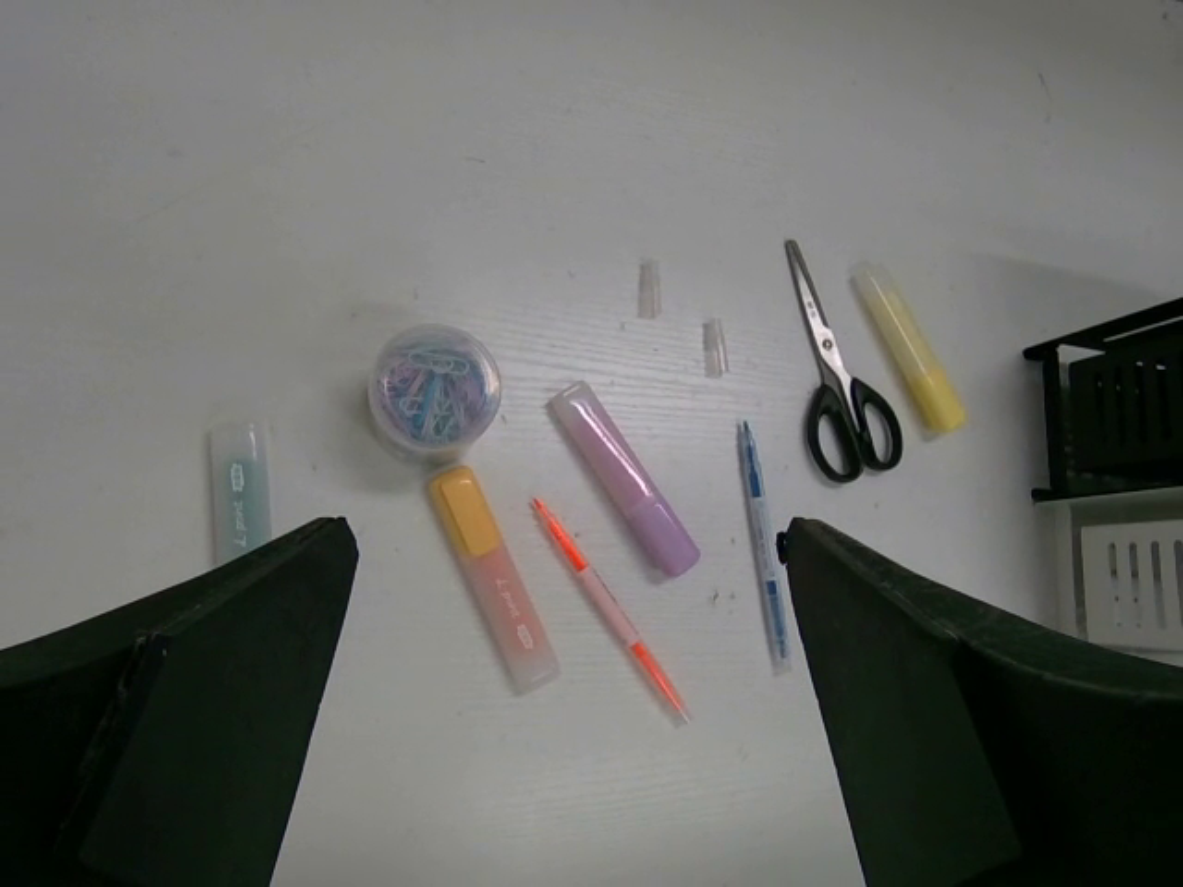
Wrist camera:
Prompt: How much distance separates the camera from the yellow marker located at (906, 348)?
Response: 18.1 in

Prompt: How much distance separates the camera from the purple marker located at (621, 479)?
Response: 15.3 in

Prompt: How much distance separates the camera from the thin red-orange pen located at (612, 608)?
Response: 15.1 in

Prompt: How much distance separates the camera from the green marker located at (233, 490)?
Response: 13.0 in

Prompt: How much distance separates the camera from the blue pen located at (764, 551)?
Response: 16.5 in

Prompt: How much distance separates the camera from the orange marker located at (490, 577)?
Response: 14.1 in

